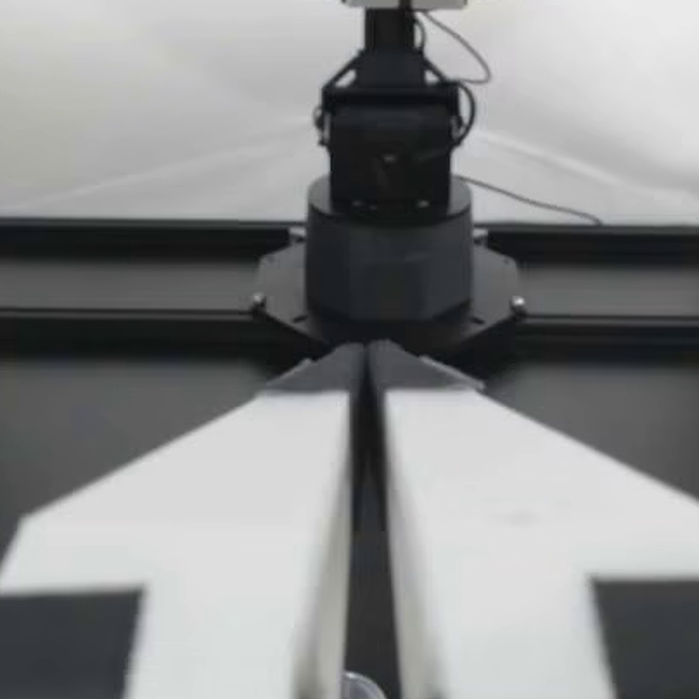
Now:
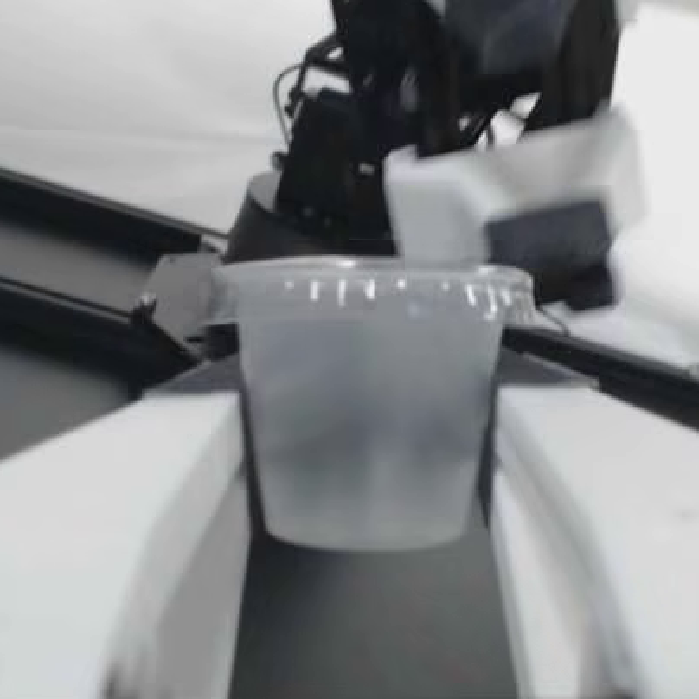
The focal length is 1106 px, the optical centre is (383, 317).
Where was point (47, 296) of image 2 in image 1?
[188, 315]
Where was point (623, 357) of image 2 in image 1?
[648, 230]
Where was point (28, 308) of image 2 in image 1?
[177, 327]
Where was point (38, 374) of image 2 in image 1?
[197, 373]
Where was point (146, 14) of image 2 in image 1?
[199, 60]
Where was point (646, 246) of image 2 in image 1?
[651, 130]
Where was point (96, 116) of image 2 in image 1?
[184, 150]
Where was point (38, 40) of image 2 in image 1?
[124, 105]
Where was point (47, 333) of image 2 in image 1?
[195, 340]
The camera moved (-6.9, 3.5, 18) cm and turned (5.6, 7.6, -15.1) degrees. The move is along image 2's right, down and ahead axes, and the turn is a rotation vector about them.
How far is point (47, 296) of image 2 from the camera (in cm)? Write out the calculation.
Same point in image 1: (188, 315)
Lens distortion: small
Without the rotation = (188, 315) rotated by (-5.6, -7.6, 15.1) degrees = (26, 352)
Disparity in y = 352 - 296 = 56 px
Pixels from centre = 352 - 317 = 35 px
Depth = (focal length * move down - pixels from centre * move ahead) / disparity = (1106 * 3.5 - 35 * 18) / 56 = (3871 - 630) / 56 = 3241 / 56 = 57.9 cm
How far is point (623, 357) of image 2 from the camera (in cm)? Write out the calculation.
Same point in image 1: (648, 230)
Lens distortion: small
Without the rotation = (648, 230) rotated by (-5.6, -7.6, 15.1) degrees = (497, 389)
Disparity in x = 497 - 623 = -126 px
Pixels from centre = 497 - 383 = 114 px
Depth = (focal length * move right - pixels from centre * move ahead) / disparity = (1106 * (-6.9) - 114 * 18) / (-126) = (-7631.4 - 2052) / (-126) = -9683.4 / (-126) = 76.9 cm
